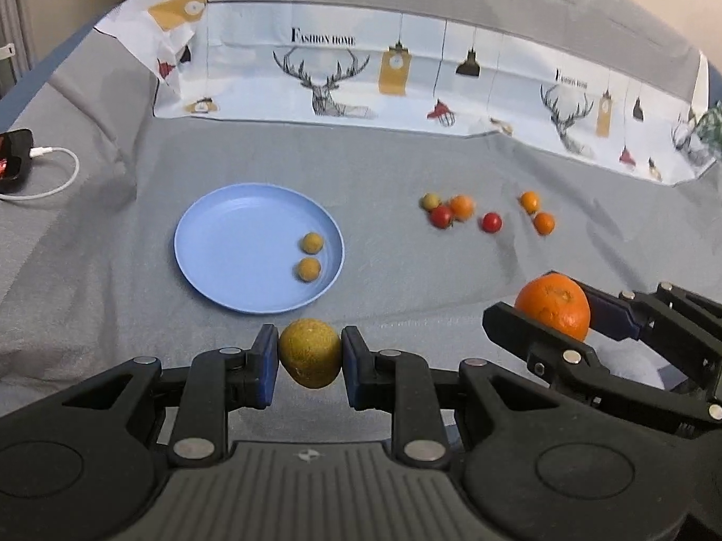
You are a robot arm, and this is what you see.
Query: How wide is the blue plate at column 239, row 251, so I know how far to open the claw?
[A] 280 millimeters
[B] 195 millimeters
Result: B
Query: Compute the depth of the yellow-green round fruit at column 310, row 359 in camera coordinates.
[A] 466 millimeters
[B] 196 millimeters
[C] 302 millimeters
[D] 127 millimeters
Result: D
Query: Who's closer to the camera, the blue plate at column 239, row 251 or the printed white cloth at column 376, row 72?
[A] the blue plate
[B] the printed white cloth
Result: A
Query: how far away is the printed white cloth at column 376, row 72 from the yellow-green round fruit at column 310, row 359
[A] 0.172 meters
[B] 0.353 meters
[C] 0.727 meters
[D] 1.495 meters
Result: C
